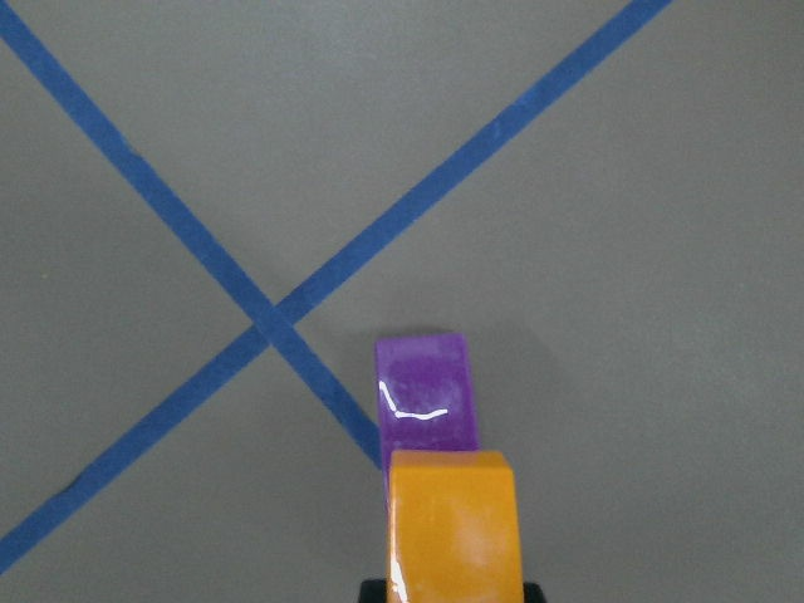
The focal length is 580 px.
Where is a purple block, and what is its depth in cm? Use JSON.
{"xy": [425, 395], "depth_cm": 19.1}
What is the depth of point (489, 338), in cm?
21.4
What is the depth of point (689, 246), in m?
0.215
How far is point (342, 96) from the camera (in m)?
0.215
